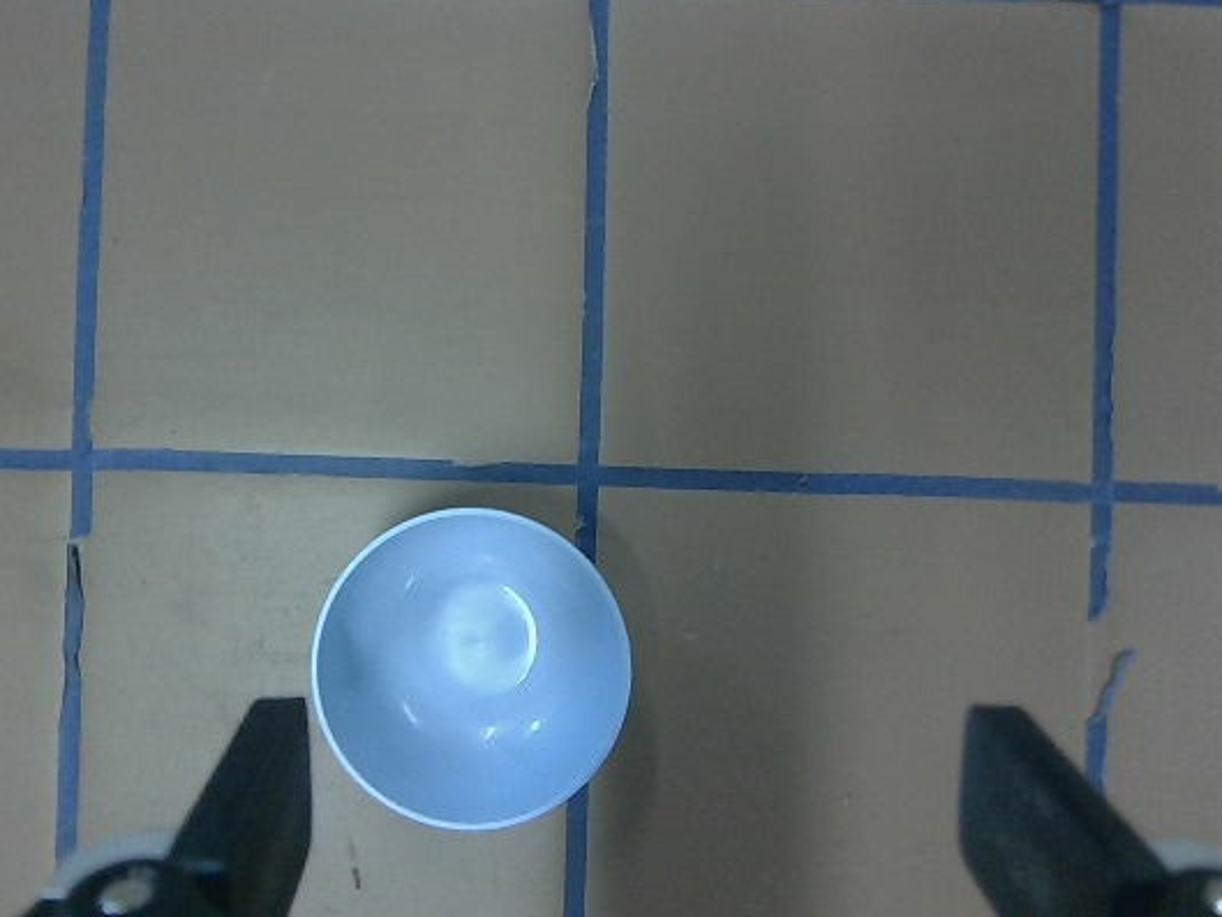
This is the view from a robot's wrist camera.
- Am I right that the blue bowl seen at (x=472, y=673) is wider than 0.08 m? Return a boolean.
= True
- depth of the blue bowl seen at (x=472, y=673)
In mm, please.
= 509
